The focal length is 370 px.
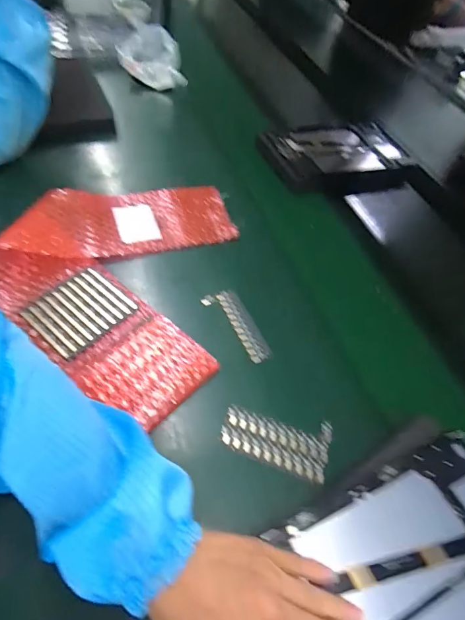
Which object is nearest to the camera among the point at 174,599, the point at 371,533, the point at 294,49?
the point at 174,599

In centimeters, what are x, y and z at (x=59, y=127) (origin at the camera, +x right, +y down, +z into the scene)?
(-27.7, -28.9, 58.6)

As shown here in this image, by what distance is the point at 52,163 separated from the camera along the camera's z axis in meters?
0.586

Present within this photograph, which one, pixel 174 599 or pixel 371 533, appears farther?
pixel 371 533

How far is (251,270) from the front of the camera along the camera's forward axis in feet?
1.945

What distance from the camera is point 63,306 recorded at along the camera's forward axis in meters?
0.398

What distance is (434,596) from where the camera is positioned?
266mm

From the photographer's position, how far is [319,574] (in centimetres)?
25.4

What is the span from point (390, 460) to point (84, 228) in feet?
1.376

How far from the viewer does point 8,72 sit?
1.514 ft

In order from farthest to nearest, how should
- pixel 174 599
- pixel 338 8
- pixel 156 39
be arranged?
1. pixel 338 8
2. pixel 156 39
3. pixel 174 599

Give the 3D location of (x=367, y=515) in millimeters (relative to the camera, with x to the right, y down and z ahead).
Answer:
(109, 167, 295)

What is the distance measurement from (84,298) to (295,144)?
1.497 feet

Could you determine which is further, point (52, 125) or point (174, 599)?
point (52, 125)

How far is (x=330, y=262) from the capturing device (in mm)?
589

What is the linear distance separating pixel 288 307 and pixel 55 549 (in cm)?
48.3

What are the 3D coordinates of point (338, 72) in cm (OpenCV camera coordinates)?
(33.5, -75.9, 123.4)

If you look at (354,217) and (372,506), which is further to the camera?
(354,217)

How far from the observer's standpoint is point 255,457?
1.094ft

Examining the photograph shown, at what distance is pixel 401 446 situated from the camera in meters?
0.333

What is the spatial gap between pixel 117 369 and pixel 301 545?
0.222 meters

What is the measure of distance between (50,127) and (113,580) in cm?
62.5

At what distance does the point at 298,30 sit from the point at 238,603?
1.560m
